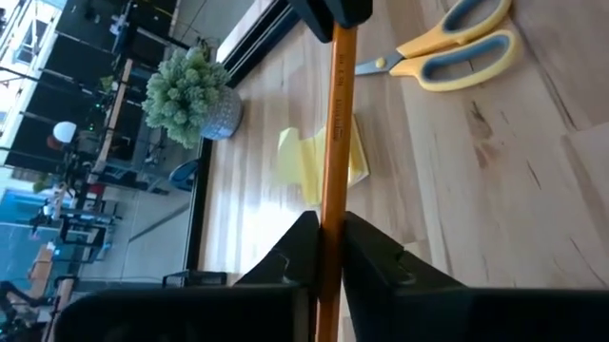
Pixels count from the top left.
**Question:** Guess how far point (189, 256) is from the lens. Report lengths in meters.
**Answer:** 0.522m.

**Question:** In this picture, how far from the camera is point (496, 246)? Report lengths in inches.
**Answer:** 7.3in.

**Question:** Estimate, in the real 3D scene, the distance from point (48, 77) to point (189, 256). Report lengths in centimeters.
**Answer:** 437.6cm.

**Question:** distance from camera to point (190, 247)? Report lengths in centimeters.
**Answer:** 52.7cm.

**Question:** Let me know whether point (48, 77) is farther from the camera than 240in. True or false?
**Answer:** False.

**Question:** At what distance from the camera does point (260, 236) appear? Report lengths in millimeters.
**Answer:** 392mm.

